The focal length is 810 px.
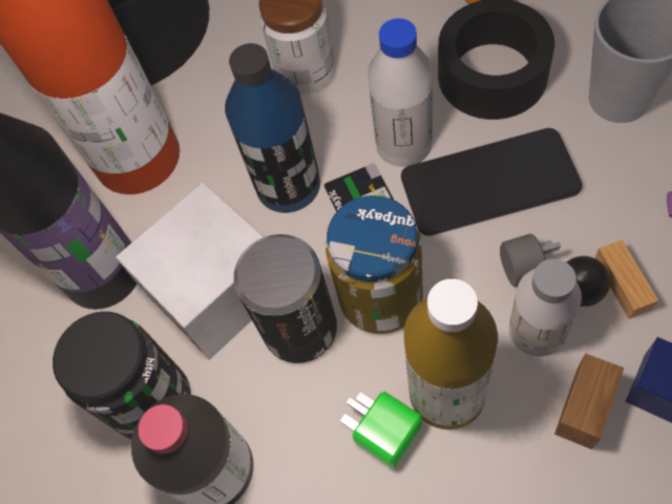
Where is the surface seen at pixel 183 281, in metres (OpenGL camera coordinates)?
(-0.123, -0.024, -0.647)

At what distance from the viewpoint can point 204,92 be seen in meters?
0.832

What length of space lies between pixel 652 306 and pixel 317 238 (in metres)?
0.295

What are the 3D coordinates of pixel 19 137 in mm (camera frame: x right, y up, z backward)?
(-218, 79, -556)

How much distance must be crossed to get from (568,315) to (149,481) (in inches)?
12.85

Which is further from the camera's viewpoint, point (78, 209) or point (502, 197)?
point (502, 197)

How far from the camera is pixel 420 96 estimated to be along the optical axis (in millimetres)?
676

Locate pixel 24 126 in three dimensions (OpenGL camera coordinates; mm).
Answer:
(-219, 88, -568)

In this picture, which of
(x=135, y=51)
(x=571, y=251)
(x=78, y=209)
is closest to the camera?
(x=78, y=209)

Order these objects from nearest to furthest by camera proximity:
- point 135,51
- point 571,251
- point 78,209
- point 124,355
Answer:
1. point 124,355
2. point 78,209
3. point 571,251
4. point 135,51

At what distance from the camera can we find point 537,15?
2.520 ft

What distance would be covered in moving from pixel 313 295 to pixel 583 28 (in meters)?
0.432

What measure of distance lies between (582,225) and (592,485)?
22.7 cm

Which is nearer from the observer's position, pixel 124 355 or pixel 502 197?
pixel 124 355

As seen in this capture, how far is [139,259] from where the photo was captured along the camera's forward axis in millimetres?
661

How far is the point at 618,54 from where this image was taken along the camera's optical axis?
0.671 meters

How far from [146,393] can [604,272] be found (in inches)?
14.75

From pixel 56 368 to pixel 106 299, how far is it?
0.495 ft

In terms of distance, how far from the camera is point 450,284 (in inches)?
19.57

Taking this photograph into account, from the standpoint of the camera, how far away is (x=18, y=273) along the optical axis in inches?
30.00

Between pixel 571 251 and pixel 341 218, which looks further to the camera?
pixel 571 251

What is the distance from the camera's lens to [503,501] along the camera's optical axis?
62.6 centimetres

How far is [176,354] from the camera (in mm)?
709
